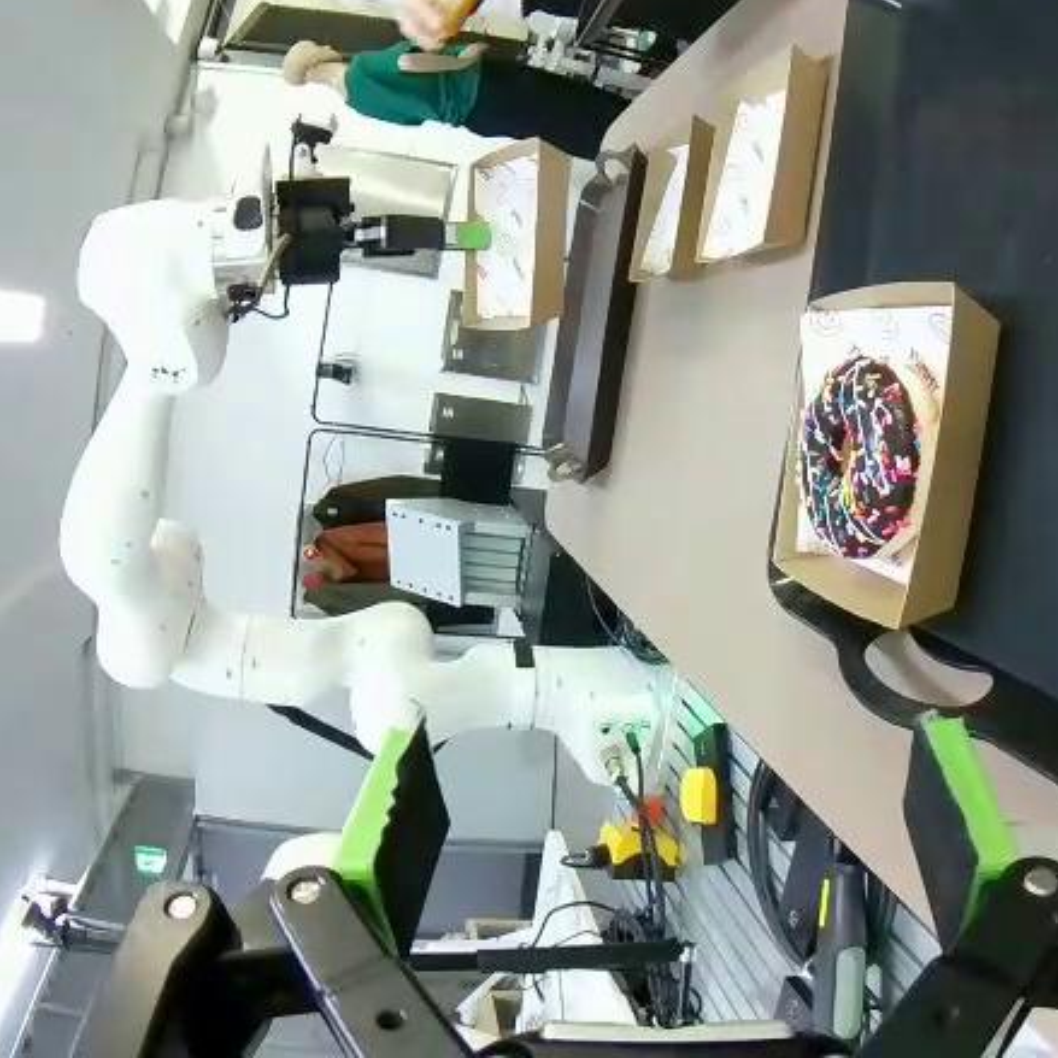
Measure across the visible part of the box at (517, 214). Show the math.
Physical span ≈ 15.1 cm
Edge pixels: (511, 328), (521, 142)
Span in pixels = √((521 - 511)² + (328 - 142)²) = 186 px
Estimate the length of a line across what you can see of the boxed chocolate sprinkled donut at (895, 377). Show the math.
Physical span ≈ 15.1 cm
Edge pixels: (863, 617), (904, 285)
Span in pixels = √((904 - 863)² + (617 - 285)²) = 335 px
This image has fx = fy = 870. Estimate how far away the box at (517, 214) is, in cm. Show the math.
Depth = focal length × physical span / span in pixels = 870 × 15.1 / 186 = 70.6 cm
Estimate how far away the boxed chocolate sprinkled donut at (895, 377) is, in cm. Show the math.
Depth = focal length × physical span / span in pixels = 870 × 15.1 / 335 = 39.2 cm
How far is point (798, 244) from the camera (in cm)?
55.8
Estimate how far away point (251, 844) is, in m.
4.455
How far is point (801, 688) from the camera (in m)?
0.502
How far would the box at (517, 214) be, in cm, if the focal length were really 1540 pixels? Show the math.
Depth = focal length × physical span / span in pixels = 1540 × 15.1 / 186 = 125.0 cm
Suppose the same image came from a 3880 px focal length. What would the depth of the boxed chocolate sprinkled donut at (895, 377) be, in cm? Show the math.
Depth = focal length × physical span / span in pixels = 3880 × 15.1 / 335 = 174.9 cm
